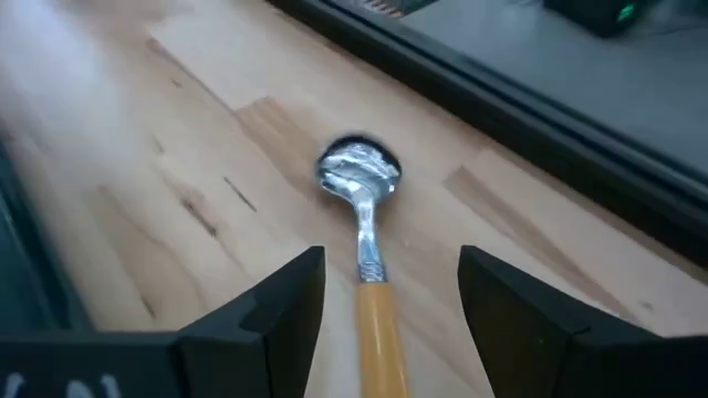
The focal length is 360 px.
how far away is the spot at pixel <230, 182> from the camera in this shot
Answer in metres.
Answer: The spot at pixel <230, 182> sits 0.199m from the camera.
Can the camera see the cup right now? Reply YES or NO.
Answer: NO
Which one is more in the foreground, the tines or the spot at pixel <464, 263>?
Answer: I can't find the tines in this picture.
